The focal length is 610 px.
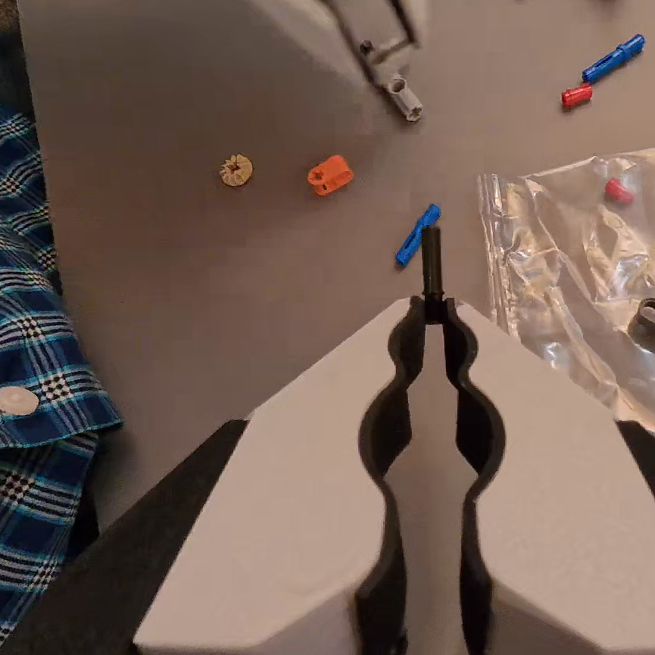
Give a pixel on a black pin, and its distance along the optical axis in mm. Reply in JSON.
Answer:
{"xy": [430, 262], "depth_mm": 147}

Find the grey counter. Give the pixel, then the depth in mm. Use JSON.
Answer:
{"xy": [494, 77], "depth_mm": 227}

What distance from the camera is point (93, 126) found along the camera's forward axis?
28.9cm

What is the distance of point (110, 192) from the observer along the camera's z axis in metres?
0.273

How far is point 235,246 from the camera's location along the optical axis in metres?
0.244

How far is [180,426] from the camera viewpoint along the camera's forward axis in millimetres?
228

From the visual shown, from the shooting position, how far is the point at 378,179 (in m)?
0.231

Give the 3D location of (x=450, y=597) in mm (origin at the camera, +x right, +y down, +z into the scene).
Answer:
(38, 82, 176)

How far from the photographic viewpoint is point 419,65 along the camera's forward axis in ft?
0.787

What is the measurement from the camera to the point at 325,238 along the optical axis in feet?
0.757

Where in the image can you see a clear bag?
(651, 305)

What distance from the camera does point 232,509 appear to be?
8.1cm
